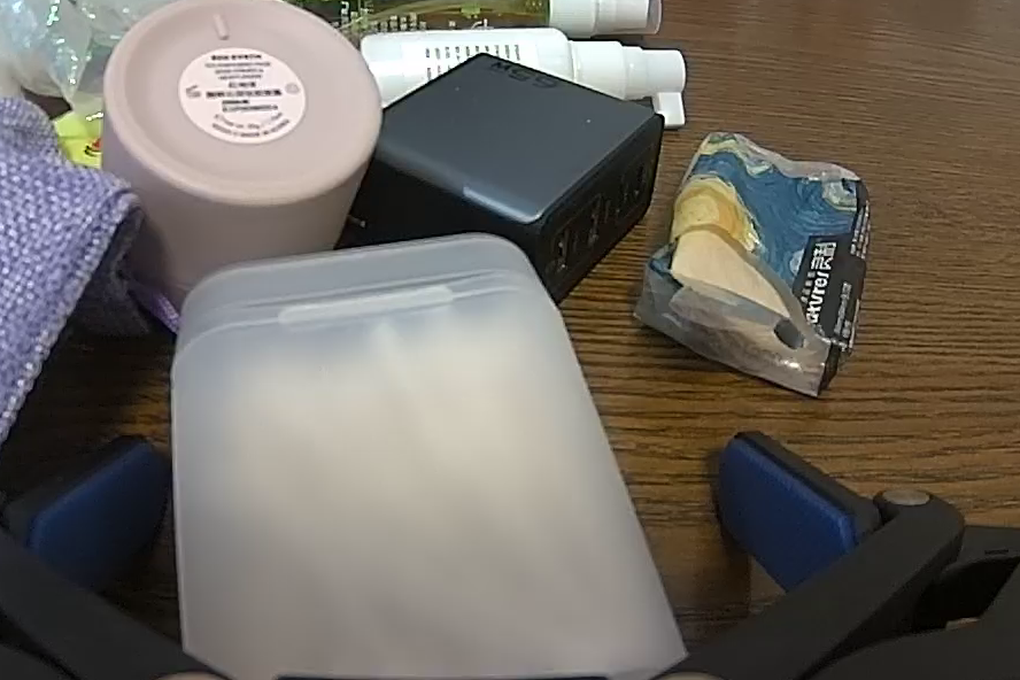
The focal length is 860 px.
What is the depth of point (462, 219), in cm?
17.7
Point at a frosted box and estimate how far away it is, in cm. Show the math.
Position in the image: (399, 450)
Edges: (173, 485), (616, 462)
Apparent size = √((616 − 173)² + (485 − 462)²) = 444 px
Actual size ≈ 5.6 cm
Depth = focal length × actual size / apparent size = 860 × 5.6 / 444 = 10.8 cm
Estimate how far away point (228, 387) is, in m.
0.11
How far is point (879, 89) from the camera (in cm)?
28.2
